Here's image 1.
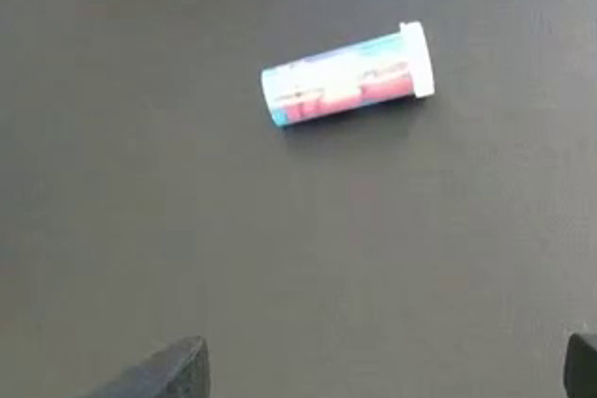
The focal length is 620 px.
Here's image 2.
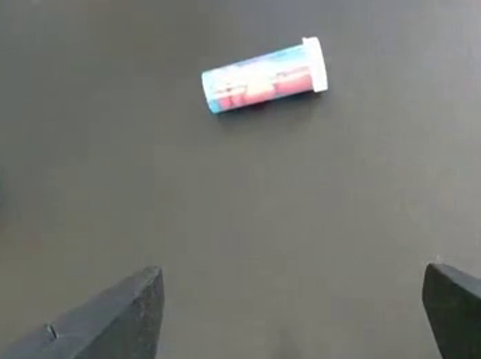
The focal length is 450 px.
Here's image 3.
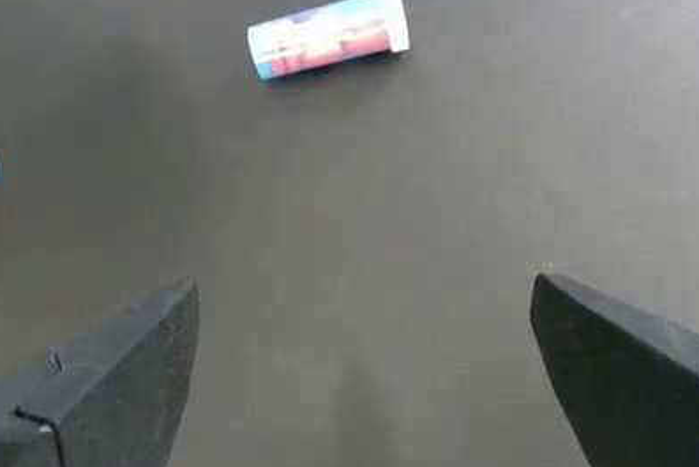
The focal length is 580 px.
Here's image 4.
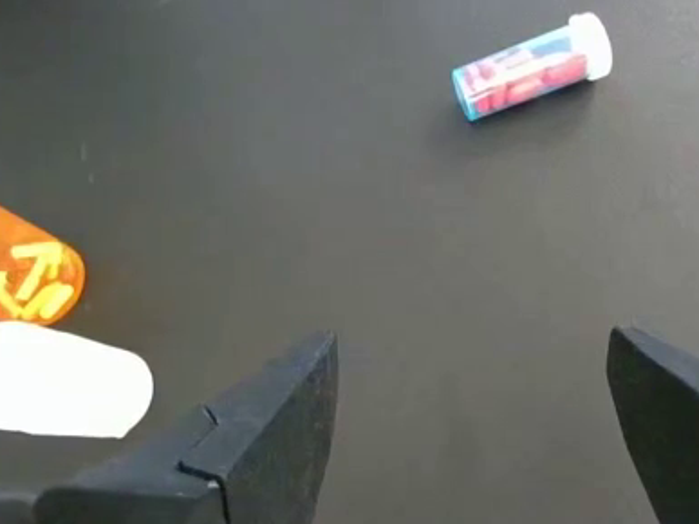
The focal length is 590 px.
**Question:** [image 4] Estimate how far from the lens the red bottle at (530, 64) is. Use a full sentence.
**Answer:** The depth at the red bottle at (530, 64) is 0.242 m.

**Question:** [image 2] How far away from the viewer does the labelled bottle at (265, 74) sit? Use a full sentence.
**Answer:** Measured from the camera, the labelled bottle at (265, 74) is 0.230 m away.

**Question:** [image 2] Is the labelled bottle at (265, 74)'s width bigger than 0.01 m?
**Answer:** yes

